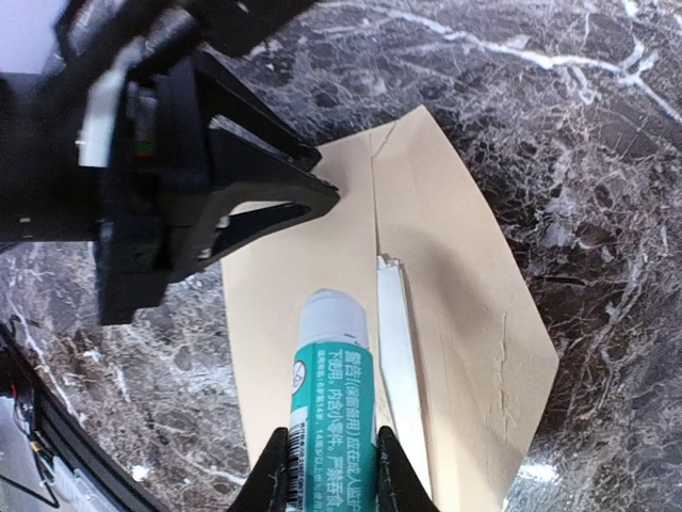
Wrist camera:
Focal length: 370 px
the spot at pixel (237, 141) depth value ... 0.105 m.
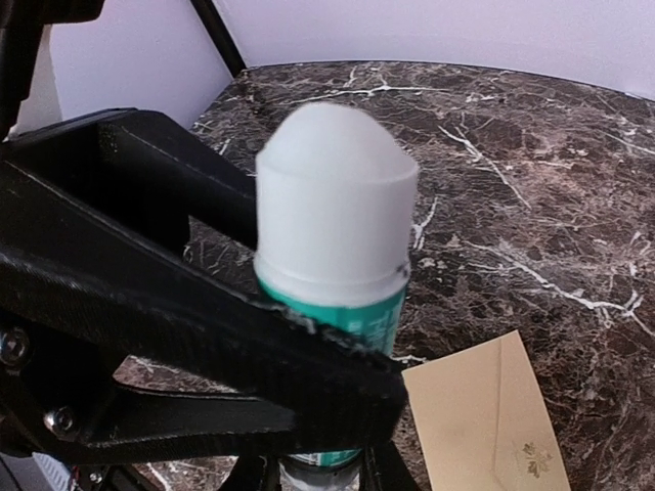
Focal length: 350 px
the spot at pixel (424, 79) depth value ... 0.495 m.
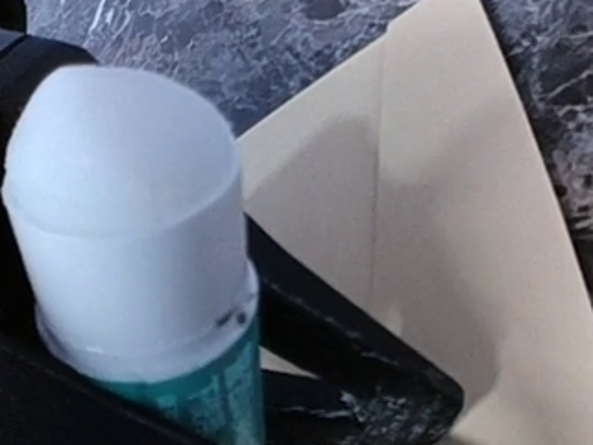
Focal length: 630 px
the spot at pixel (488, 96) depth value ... 0.096 m.
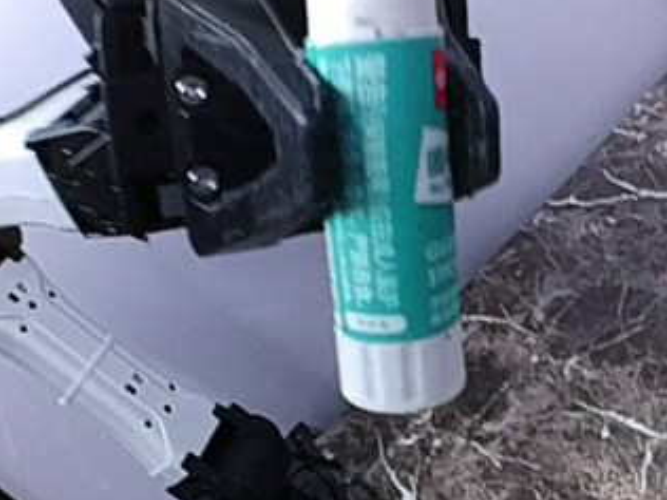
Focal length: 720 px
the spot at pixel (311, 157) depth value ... 0.111 m.
